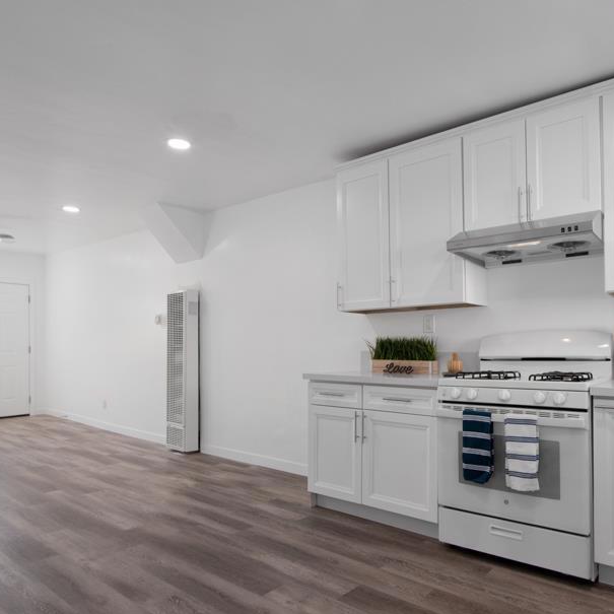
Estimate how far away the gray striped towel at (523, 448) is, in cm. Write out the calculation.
Edges: (521, 414), (521, 492)
True size ~ 38.2 cm
Size in pixels = 492 - 414 = 78 px
Focal length ~ 490 px
Distance from the camera = focal length * true size / size in pixels = 490 * 38.2 / 78 = 240.0 cm
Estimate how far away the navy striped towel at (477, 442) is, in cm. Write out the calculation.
Edges: (477, 409), (477, 484)
True size ~ 39.2 cm
Size in pixels = 484 - 409 = 75 px
Distance from the camera = focal length * true size / size in pixels = 490 * 39.2 / 75 = 256.1 cm
